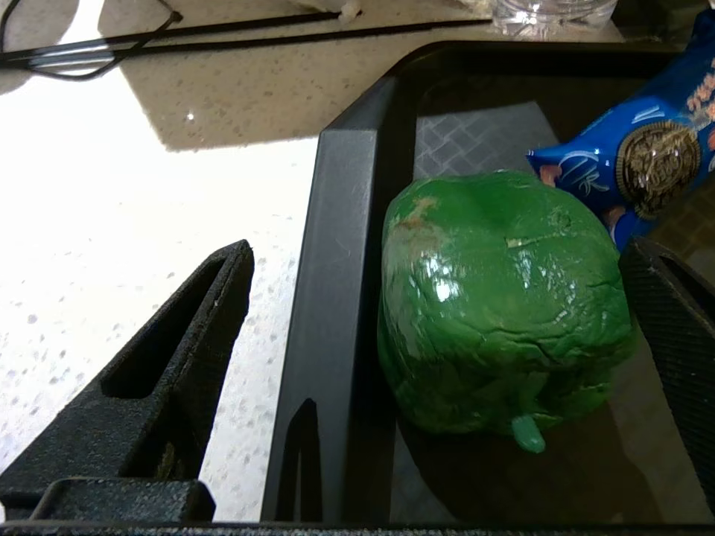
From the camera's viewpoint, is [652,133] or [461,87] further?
[461,87]

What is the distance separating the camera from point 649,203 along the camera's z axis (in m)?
0.171

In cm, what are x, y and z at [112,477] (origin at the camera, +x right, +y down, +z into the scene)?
(-3.2, 2.8, 6.6)

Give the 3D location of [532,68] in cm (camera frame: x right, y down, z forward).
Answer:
(8.9, -10.2, 23.9)

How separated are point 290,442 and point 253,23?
23.2cm

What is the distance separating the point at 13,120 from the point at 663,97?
315mm

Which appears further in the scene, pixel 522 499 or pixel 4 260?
pixel 4 260

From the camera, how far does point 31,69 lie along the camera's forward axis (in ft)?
0.926

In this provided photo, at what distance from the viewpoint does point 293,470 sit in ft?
0.523

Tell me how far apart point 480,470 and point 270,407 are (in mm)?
86

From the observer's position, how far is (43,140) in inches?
10.36

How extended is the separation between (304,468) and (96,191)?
175 millimetres

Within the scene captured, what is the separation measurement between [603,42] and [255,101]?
0.590ft

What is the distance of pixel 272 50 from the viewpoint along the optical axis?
271 millimetres

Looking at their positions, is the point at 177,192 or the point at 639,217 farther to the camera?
the point at 177,192

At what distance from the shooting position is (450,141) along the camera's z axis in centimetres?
23.1

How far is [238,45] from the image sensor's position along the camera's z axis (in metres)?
0.273

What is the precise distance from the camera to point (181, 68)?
0.272 m

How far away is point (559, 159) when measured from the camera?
6.90 inches

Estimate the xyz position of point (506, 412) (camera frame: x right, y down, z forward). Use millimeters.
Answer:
(43, 42, 136)

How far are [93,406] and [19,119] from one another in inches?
10.17
